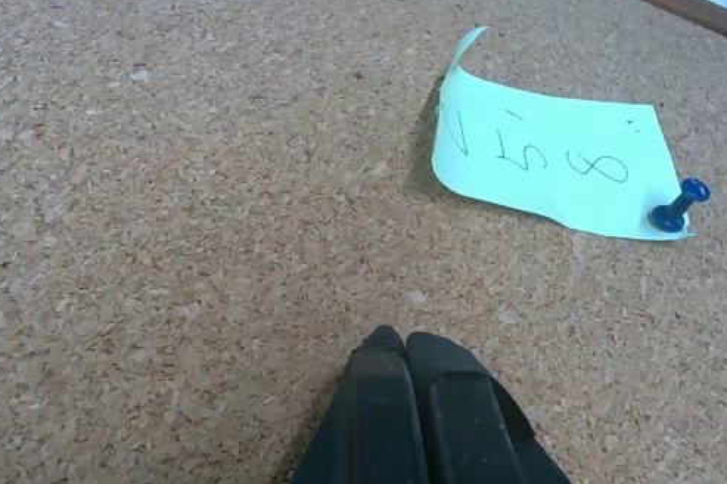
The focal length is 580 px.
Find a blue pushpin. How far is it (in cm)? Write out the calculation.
Pixel: (682, 210)
Edge pixels: (659, 228), (703, 183)
Apparent size = √((703 - 659)² + (228 - 183)²) = 63 px
Physical size ≈ 1.4 cm
Depth = focal length × physical size / apparent size = 580 × 1.4 / 63 = 12.9 cm
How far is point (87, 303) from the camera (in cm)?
10.2
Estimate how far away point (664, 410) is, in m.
0.115
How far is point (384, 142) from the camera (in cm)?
14.2
